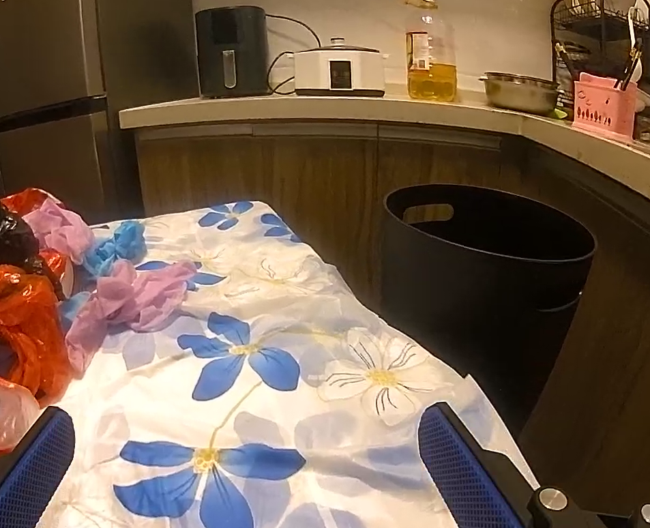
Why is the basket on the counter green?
The basket on the counter is pink, not green.
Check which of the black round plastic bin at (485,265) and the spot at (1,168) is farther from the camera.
the spot at (1,168)
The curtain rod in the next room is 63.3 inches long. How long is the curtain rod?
The curtain rod is 63.3 inches long.
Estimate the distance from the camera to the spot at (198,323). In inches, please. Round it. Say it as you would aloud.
thirteen inches
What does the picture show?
A kitchen with crumpled plastic bags on a table covered in a floral cloth, a large black bin beside it, and a counter with appliances behind.
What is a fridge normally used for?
Keeping food and drinks cold
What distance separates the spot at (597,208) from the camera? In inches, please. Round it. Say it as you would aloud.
twenty-two inches
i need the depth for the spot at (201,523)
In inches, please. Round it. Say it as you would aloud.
seven inches
